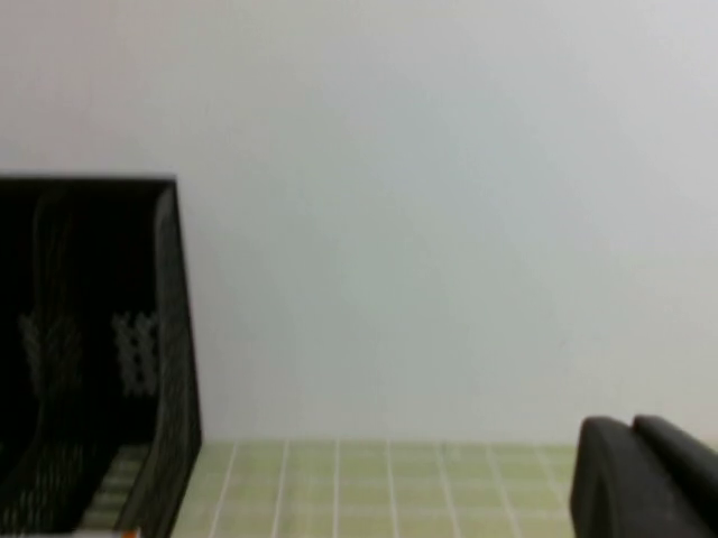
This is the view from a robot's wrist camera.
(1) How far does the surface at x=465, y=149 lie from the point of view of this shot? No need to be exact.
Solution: Its depth is about 55 centimeters.
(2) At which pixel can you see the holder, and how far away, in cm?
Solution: x=102, y=337, 58 centimeters
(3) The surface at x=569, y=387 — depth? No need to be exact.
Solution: 63 centimeters, roughly.
